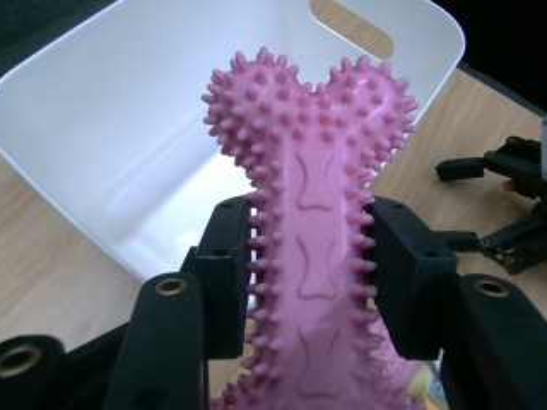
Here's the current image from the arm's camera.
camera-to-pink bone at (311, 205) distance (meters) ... 0.091
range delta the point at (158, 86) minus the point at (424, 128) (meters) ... -0.103
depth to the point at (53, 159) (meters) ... 0.241
